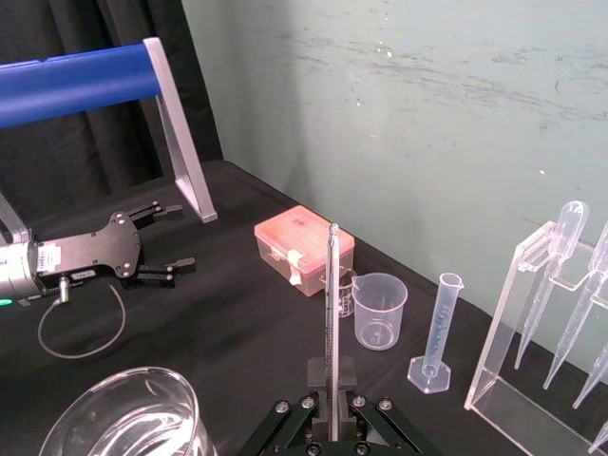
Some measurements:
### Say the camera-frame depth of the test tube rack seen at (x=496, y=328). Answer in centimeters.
27.7 centimeters

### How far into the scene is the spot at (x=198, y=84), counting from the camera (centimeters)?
90.5 centimeters

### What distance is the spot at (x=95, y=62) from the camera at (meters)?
0.497 meters

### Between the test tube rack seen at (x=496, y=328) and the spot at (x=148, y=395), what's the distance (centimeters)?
26.3 centimeters

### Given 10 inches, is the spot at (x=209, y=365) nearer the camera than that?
no

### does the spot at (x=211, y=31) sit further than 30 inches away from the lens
yes

